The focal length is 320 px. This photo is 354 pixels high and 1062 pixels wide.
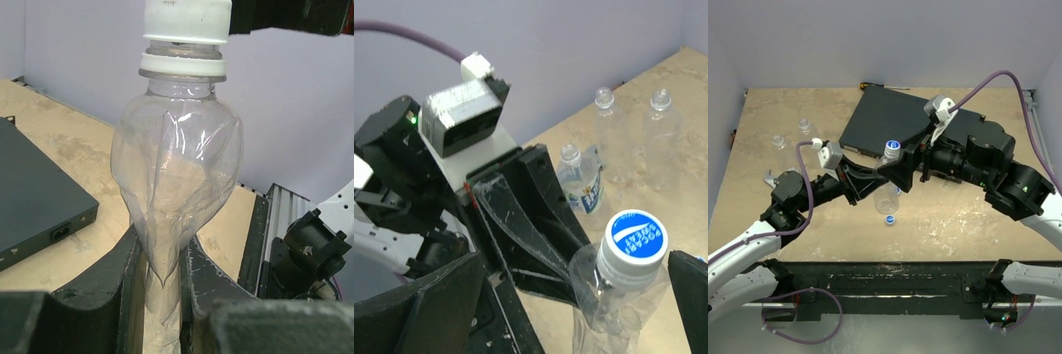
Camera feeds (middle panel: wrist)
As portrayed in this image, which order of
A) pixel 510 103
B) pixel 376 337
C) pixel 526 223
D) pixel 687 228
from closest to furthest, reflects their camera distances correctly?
pixel 376 337, pixel 526 223, pixel 687 228, pixel 510 103

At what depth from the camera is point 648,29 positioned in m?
0.794

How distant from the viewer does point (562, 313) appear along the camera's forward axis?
1.736ft

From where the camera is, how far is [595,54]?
30.89 inches

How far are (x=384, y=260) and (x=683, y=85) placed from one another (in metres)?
0.731

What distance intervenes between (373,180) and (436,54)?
39.3cm

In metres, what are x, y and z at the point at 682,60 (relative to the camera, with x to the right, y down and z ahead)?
(0.409, -0.317, 0.815)

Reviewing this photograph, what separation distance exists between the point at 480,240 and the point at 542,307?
35.2 centimetres

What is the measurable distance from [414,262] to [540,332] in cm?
22.8

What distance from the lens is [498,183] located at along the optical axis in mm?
221

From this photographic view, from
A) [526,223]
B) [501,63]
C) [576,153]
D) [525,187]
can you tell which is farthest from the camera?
[501,63]

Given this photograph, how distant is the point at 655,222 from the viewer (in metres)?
0.145

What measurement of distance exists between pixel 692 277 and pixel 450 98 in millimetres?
162

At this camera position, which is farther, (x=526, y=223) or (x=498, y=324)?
(x=498, y=324)

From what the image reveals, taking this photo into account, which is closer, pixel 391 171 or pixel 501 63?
pixel 391 171

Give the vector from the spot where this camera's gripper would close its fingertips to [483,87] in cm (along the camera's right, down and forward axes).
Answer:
(-4.9, -9.4, 6.3)

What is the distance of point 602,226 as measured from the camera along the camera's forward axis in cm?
59.1

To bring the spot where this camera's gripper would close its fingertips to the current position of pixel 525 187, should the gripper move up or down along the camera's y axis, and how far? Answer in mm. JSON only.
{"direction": "up", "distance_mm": 30}

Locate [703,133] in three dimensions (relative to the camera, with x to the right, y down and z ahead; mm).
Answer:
(372, -95, 641)

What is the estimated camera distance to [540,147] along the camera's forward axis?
24.7 cm

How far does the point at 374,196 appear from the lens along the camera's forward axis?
1.127ft

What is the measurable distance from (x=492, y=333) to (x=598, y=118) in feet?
1.334

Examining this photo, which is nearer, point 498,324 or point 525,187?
point 525,187

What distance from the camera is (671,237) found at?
533 millimetres

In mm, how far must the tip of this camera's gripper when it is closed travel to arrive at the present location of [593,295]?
50

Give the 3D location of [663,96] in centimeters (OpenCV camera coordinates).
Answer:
(20.2, -12.4, 46.6)

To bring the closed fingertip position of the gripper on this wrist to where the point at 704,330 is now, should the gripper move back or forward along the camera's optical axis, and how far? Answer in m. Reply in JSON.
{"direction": "back", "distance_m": 0.048}
